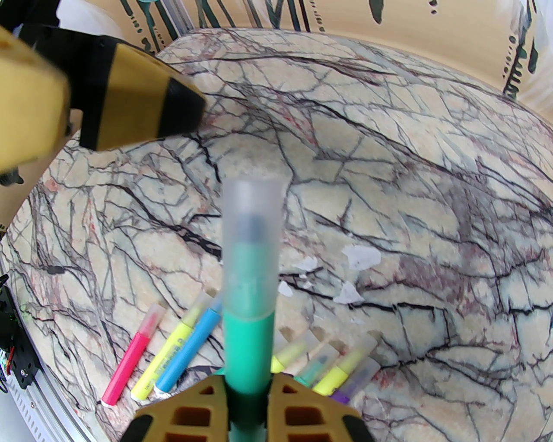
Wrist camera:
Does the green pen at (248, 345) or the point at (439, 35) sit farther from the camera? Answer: The point at (439, 35).
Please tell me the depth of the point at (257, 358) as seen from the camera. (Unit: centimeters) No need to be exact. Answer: It's roughly 7 centimeters from the lens.
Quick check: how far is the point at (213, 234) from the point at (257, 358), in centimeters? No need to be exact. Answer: That's roughly 23 centimeters.
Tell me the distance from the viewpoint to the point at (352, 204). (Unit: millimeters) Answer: 271 millimeters.
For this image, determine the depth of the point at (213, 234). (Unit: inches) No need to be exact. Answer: Its depth is about 12 inches.
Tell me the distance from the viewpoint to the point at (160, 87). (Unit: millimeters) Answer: Around 111 millimeters.
